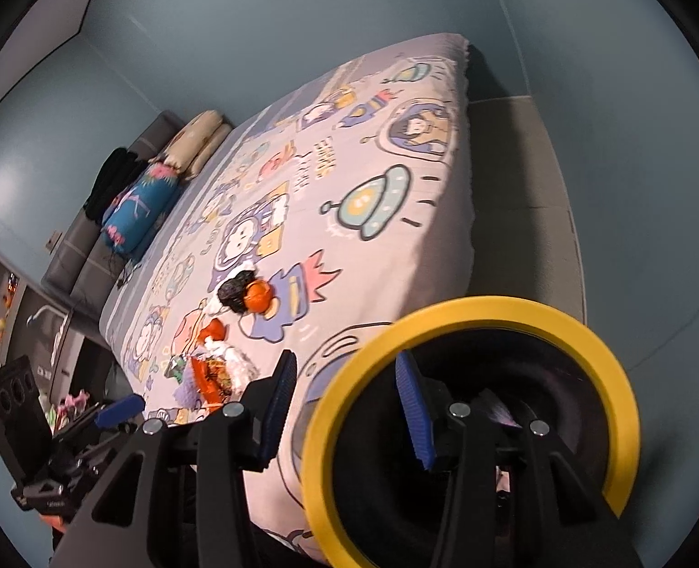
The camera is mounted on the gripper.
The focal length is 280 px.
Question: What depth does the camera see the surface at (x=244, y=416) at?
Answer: 0.078m

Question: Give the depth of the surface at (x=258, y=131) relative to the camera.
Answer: 1.240m

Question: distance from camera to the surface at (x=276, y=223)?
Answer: 0.587m

